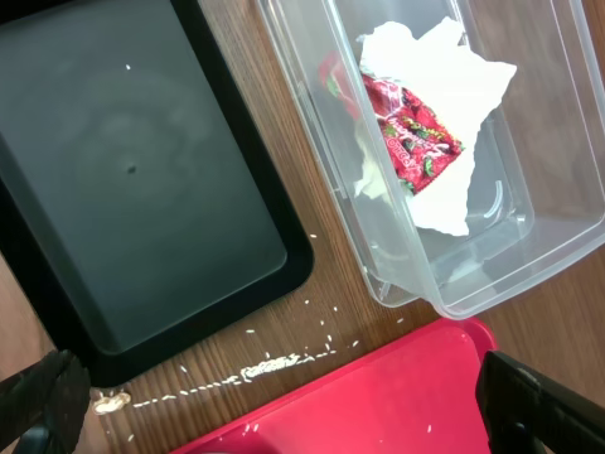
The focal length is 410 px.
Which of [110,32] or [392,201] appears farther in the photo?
[110,32]

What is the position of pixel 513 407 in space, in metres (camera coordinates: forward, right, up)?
(0.083, 0.042, -0.036)

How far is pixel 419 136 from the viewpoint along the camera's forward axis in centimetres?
34.1

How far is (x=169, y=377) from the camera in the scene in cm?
31.9

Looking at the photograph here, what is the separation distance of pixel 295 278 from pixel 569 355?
0.321 meters

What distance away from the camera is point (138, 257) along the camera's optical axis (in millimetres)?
308

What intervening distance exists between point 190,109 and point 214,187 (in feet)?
0.209

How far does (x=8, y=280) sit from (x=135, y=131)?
14.2cm

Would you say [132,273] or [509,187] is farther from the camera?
[509,187]

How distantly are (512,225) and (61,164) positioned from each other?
1.307 feet

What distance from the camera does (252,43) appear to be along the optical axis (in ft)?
1.084

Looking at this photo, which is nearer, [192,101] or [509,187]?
[192,101]

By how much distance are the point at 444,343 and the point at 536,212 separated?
15.1cm

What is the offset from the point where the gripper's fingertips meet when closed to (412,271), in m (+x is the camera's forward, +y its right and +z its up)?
(0.179, 0.078, 0.004)

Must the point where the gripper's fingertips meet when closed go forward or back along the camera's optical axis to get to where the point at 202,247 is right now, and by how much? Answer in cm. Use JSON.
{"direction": "forward", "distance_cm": 22.8}

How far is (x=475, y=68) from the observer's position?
346 mm

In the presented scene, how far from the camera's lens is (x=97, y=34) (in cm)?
29.4

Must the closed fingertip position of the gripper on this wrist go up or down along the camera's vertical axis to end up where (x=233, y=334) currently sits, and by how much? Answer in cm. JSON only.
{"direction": "down", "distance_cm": 5.5}

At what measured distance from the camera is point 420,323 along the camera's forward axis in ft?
1.271

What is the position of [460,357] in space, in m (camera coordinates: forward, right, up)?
(0.399, 0.151, -0.126)

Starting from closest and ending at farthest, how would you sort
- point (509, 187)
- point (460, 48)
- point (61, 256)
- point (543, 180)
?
point (61, 256) → point (460, 48) → point (543, 180) → point (509, 187)

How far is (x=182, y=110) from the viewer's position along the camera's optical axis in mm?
314

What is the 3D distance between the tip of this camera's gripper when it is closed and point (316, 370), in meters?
0.278

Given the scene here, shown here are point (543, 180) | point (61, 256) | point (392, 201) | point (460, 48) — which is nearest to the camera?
point (392, 201)

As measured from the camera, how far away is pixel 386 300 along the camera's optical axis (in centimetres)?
37.3

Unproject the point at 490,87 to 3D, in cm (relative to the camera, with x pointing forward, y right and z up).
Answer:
(35.2, 15.9, 11.8)

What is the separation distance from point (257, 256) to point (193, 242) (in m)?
0.053
